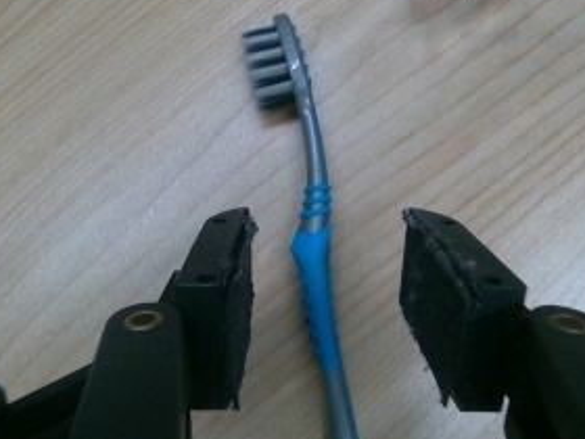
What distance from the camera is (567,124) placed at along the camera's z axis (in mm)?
139

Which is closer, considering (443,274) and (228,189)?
(443,274)

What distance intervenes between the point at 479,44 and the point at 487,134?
0.030 m

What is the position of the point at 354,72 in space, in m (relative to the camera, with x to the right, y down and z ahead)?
(0.020, -0.047, 0.145)

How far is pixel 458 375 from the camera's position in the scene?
0.250 feet

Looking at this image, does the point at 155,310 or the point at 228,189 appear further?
the point at 228,189

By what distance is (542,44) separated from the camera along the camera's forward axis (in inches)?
5.67

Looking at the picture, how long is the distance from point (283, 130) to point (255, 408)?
0.272 feet

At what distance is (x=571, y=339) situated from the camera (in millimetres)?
66

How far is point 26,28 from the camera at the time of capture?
0.152m

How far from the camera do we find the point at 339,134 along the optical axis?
142 millimetres

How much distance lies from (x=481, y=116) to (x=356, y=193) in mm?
46

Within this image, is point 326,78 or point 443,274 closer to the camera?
point 443,274

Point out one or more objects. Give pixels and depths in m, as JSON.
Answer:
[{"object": "grey toothbrush", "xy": [318, 220], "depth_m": 0.126}]

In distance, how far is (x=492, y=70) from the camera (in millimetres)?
143

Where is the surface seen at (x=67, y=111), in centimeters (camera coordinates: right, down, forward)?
(-7.3, -3.5, 14.6)

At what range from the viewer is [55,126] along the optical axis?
0.145 meters

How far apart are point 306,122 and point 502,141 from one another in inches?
2.37
